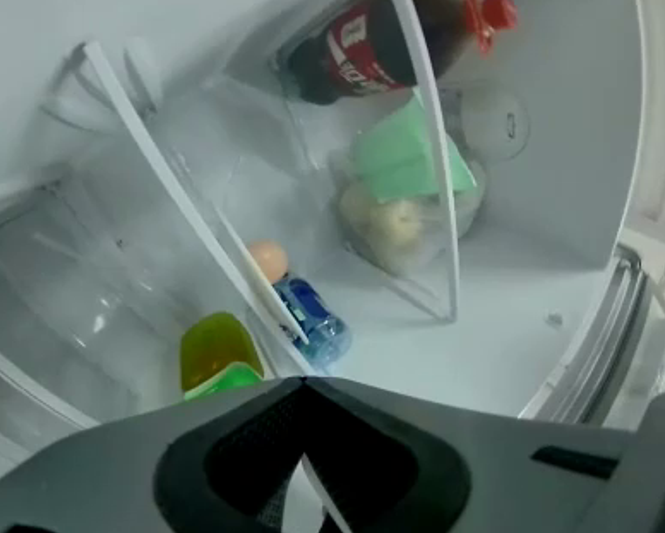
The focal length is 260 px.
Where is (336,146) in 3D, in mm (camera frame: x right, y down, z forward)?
(11, -224, 453)

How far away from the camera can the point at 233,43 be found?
7.74 inches

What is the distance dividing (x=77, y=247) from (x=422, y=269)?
0.55 m

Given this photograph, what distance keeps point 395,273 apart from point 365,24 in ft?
1.17

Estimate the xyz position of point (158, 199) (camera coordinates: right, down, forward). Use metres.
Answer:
(-0.261, -0.100, 0.330)

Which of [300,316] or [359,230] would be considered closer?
[300,316]

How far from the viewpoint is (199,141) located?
0.33 m

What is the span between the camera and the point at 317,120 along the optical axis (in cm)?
41.3

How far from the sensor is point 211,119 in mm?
325

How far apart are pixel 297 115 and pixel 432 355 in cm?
42.6

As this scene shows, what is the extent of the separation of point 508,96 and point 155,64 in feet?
1.38

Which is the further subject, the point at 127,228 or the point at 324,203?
the point at 324,203

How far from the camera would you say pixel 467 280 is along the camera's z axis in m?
0.40

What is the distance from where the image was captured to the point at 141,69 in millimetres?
133

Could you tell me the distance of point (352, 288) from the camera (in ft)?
1.54

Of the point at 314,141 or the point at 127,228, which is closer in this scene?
the point at 127,228

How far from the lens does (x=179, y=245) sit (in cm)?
37.4
